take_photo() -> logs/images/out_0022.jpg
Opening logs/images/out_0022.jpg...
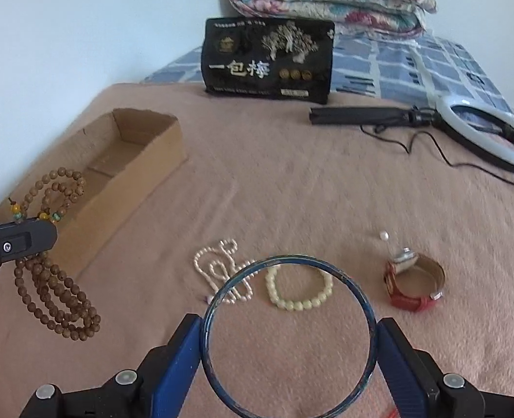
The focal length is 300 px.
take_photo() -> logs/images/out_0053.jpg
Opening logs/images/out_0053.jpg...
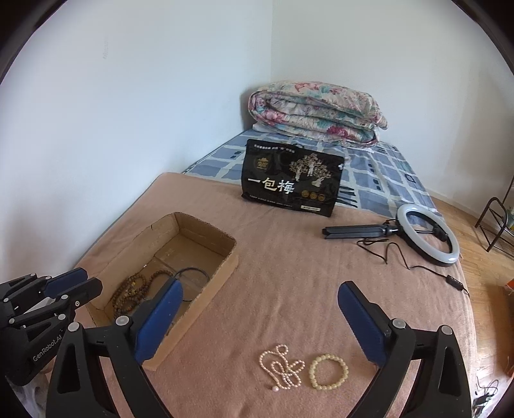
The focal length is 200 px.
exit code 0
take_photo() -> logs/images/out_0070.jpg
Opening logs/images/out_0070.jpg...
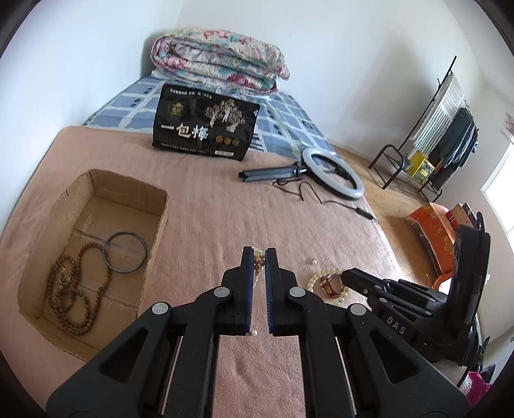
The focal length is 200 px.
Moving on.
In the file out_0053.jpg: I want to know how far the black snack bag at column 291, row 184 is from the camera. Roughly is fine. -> 46 cm or so.
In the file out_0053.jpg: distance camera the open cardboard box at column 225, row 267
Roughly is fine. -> It's roughly 30 cm from the lens.
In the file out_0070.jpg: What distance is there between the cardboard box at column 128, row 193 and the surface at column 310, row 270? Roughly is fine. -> Roughly 35 cm in a straight line.
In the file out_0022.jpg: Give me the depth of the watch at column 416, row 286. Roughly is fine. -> I'd say 25 cm.
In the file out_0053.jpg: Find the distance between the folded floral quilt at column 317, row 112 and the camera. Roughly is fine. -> 88 cm from the camera.
